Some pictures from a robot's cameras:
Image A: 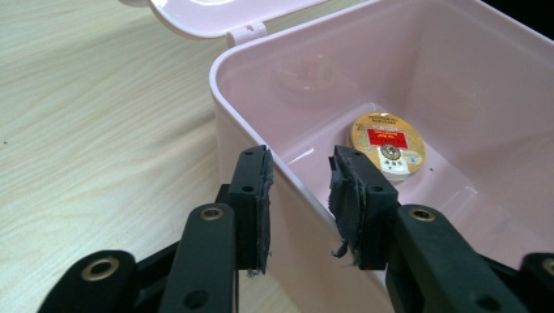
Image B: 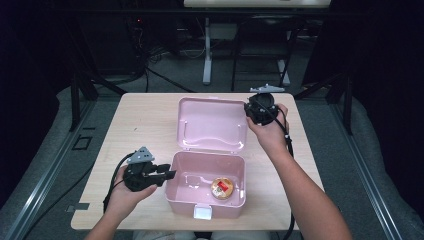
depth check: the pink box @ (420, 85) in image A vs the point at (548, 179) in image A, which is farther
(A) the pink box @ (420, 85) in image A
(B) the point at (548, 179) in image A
A
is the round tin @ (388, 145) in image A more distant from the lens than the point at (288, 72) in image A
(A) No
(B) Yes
B
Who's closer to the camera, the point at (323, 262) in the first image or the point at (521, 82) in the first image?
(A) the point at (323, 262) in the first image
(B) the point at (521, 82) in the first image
A
